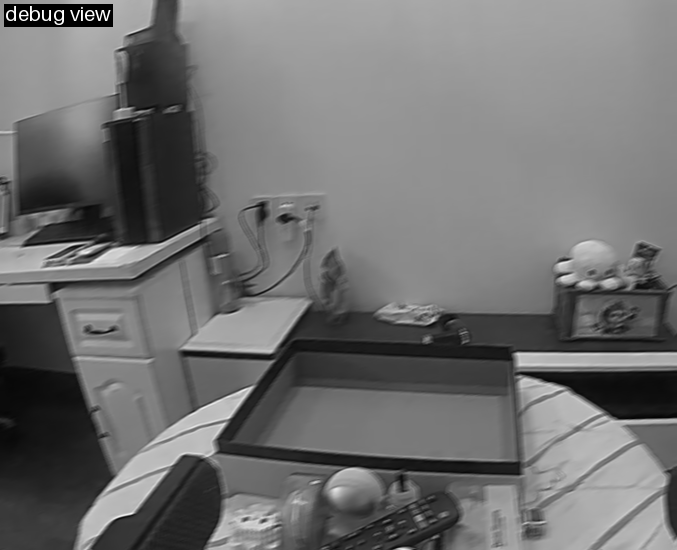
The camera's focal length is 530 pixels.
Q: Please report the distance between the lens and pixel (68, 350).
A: 2.16 meters.
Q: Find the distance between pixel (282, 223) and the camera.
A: 1.75 meters.
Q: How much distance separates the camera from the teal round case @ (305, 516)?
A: 0.40 meters.
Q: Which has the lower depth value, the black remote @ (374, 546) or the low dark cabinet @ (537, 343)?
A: The black remote.
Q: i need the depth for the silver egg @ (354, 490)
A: 0.40 meters.
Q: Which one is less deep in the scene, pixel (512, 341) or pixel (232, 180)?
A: Pixel (512, 341).
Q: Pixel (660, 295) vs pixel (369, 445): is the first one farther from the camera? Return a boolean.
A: True
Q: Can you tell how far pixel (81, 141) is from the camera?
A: 1.67 meters.
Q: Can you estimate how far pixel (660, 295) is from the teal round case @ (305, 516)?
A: 1.33 meters.
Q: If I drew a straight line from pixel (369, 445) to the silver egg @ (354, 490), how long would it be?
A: 0.14 meters.
